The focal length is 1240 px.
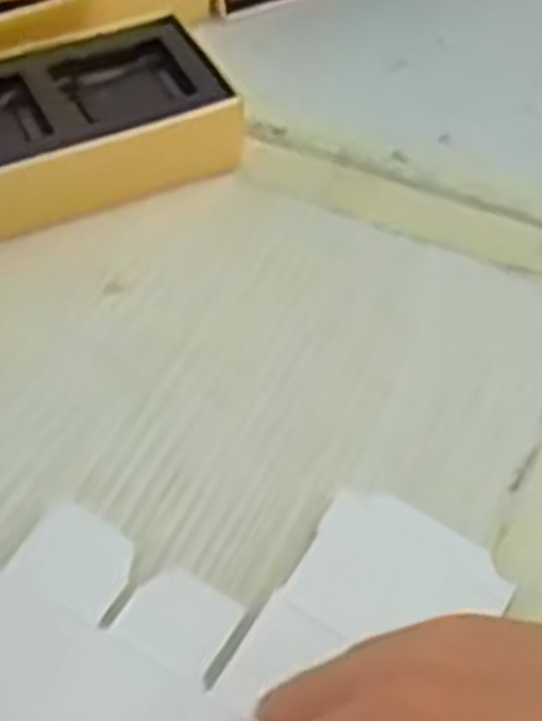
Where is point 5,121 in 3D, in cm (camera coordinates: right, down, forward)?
(-8.7, -7.8, 40.4)

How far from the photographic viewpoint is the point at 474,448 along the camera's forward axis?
35.1cm

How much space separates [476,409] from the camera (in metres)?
0.359

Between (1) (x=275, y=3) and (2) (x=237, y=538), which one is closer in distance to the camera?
(2) (x=237, y=538)

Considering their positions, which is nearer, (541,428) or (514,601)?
(514,601)

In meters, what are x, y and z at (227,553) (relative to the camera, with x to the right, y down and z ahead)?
(-0.011, 0.050, 0.323)

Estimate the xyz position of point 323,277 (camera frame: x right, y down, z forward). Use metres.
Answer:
(0.016, -0.026, 0.387)

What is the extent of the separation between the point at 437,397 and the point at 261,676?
102mm

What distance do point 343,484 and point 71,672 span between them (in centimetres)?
8.7

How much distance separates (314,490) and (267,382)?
1.59 inches

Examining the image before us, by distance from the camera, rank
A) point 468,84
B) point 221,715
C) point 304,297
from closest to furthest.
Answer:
point 221,715, point 304,297, point 468,84

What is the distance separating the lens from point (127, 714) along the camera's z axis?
0.294 meters

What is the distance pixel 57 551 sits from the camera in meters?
0.315

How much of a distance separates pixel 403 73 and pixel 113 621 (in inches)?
9.76

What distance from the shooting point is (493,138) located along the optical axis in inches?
17.27

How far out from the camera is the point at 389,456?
1.124ft

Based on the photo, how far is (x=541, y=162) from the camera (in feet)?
1.414

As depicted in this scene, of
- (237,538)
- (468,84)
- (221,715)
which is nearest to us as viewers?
(221,715)

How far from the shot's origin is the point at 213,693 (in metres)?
0.298

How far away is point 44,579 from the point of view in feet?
1.022

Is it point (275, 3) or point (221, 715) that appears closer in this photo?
point (221, 715)

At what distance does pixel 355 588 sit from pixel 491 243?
0.139 meters

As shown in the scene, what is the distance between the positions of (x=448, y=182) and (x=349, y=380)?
98 mm
